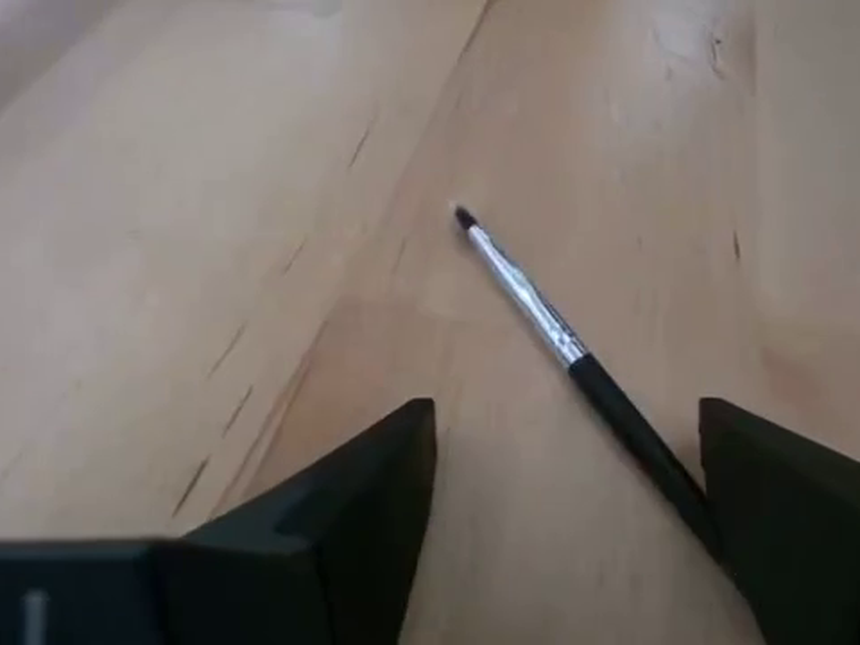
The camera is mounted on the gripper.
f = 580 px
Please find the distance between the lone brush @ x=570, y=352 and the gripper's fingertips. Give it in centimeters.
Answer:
It measures 1.7 cm.
